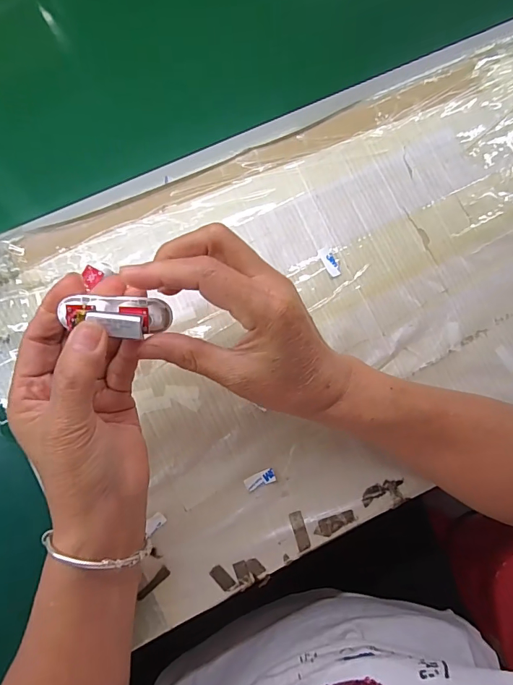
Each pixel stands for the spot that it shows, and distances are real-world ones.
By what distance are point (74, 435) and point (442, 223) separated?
13.29 inches

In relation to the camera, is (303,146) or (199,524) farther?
(303,146)

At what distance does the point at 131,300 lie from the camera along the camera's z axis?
0.244 m

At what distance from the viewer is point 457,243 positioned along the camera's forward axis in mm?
361

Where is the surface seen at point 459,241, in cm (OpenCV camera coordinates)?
(18.1, -8.9, 36.1)

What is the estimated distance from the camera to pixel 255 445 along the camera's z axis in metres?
0.327

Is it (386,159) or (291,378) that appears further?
(386,159)

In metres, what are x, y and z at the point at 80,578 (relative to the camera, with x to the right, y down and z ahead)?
(-0.102, 0.137, 0.238)

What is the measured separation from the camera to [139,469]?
10.37 inches

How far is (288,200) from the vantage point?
36.4 cm

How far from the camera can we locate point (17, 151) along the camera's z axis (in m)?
0.691

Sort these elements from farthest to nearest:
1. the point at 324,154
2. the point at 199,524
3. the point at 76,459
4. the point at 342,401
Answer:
the point at 324,154 > the point at 199,524 > the point at 342,401 > the point at 76,459

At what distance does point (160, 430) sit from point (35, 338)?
0.120 metres

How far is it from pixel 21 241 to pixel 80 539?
0.242 metres

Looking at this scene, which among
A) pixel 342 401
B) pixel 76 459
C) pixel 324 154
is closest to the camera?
pixel 76 459

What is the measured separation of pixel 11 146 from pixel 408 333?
0.685 metres

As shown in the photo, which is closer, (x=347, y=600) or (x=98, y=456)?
(x=98, y=456)

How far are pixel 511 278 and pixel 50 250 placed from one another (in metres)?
0.394

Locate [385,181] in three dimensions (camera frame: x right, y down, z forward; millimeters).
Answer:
(116, -144, 369)

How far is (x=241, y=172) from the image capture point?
36.8cm

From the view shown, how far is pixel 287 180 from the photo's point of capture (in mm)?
366

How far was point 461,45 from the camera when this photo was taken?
40.1 centimetres

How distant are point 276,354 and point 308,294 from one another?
0.132 meters
